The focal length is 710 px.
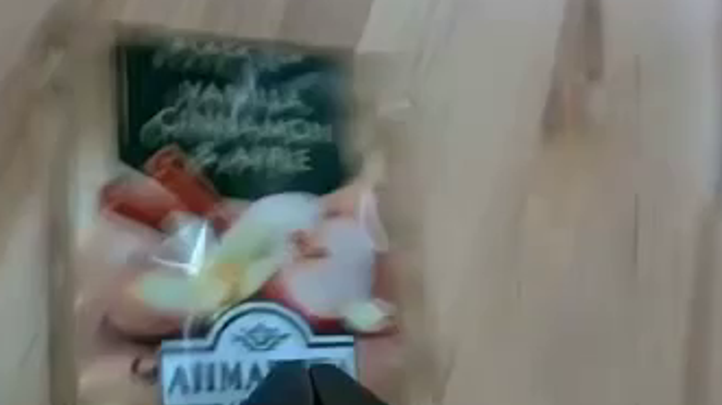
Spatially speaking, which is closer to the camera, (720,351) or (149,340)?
(149,340)

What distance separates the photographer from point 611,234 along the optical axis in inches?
6.37

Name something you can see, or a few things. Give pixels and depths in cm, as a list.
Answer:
- flat green-grey tea sachet [232, 253]: 11.7 cm

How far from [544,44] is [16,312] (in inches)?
5.07

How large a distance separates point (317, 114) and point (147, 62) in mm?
33

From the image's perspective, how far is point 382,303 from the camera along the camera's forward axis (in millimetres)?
128

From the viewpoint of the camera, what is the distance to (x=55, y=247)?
0.106 m

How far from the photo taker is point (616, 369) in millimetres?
149

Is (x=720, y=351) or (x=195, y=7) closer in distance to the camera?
(x=195, y=7)

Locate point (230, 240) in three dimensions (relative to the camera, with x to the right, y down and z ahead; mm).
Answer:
(-22, 6, 117)

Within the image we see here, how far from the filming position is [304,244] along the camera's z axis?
0.407 feet

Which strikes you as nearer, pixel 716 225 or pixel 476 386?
pixel 476 386

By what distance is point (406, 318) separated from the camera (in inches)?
5.17

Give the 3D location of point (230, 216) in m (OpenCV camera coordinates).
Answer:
(-0.022, 0.002, 0.119)

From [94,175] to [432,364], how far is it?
69 mm

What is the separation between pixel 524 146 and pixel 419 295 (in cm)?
4.5

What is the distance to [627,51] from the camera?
0.607 feet

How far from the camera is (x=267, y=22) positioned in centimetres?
14.0
